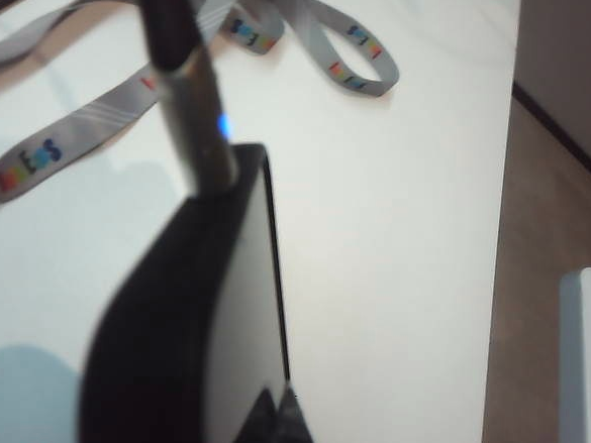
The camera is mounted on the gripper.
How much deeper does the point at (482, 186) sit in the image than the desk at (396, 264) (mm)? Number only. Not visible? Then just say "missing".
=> 83
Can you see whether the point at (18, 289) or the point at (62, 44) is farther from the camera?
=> point at (62, 44)
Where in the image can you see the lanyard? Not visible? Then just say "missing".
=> (275, 36)
